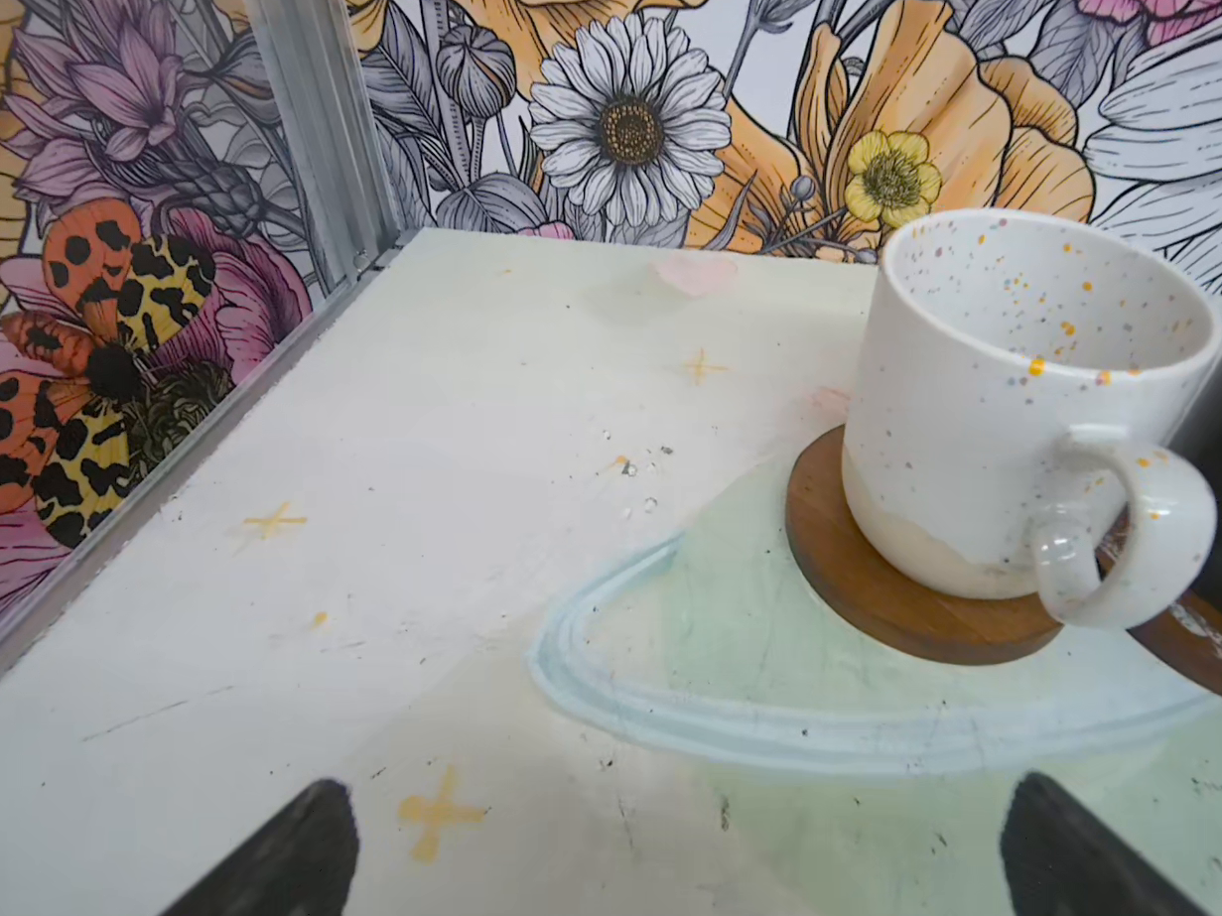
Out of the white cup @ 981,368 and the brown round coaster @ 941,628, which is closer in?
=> the white cup
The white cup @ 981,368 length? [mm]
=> about 114 millimeters
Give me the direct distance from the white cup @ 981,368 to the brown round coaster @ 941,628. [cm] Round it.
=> about 9 centimeters
